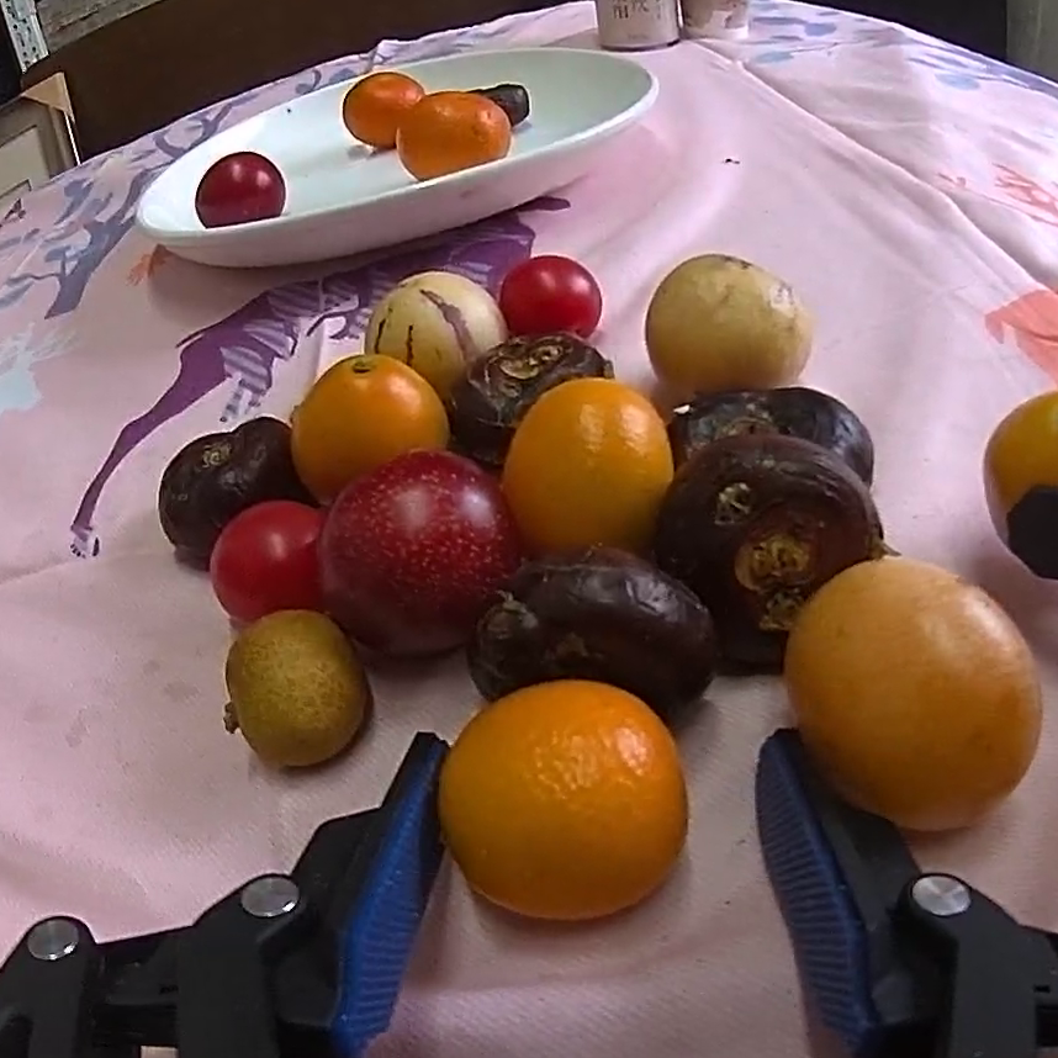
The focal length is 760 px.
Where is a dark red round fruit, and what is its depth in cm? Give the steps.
Pixel: (421, 546)
Edges: (354, 638), (474, 464)
Apparent size = √((474 - 354)² + (638 - 464)²) = 211 px
Actual size ≈ 3.9 cm
Distance from the camera = focal length × actual size / apparent size = 760 × 3.9 / 211 = 14.0 cm
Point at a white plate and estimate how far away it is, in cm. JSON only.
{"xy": [606, 95], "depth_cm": 32.9}
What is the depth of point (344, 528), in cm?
13.2
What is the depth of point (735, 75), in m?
0.408
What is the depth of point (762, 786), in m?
0.114
